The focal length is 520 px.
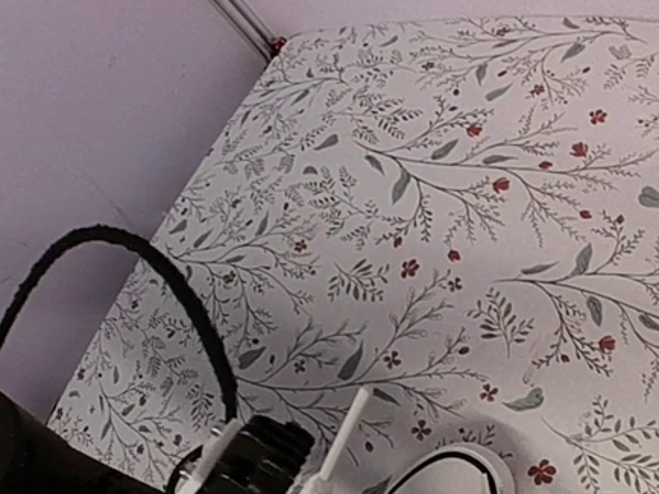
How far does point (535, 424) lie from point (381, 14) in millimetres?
539

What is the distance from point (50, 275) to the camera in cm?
65.1

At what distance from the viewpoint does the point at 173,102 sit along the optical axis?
0.734 metres

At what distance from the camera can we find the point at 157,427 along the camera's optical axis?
48.4 cm

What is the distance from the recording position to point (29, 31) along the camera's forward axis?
1.821 feet

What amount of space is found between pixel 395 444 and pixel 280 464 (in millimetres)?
214

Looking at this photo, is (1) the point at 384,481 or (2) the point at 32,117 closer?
(1) the point at 384,481

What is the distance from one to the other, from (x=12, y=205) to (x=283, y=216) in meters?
0.371

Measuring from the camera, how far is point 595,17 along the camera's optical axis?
453mm

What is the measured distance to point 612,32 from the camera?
0.432 meters

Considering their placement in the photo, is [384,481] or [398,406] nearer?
[384,481]

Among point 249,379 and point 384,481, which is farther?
point 249,379

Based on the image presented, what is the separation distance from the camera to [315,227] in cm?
51.2

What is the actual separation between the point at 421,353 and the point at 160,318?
330 millimetres

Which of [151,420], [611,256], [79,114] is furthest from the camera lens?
[79,114]

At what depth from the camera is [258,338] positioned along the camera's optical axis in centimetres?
47.5

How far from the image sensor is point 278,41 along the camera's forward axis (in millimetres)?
793

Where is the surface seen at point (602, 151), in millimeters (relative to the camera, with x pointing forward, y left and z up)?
(378, -221, 80)

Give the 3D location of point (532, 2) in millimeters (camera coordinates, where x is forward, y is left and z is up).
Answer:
(490, -220, 265)

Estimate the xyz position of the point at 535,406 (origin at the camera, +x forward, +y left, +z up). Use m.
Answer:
(0.311, -0.136, -0.102)

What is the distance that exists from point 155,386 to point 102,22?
492 mm

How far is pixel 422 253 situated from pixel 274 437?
283 mm

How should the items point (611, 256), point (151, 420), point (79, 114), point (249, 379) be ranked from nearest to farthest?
point (611, 256)
point (249, 379)
point (151, 420)
point (79, 114)
